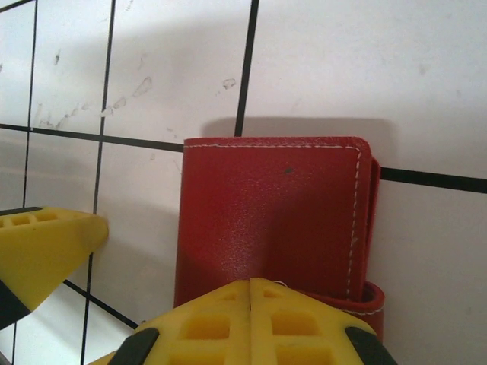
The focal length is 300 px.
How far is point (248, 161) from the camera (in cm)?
10.1
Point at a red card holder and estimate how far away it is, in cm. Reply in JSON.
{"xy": [278, 208], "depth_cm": 9.6}
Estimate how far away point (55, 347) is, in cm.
21.4
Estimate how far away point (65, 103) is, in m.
0.20
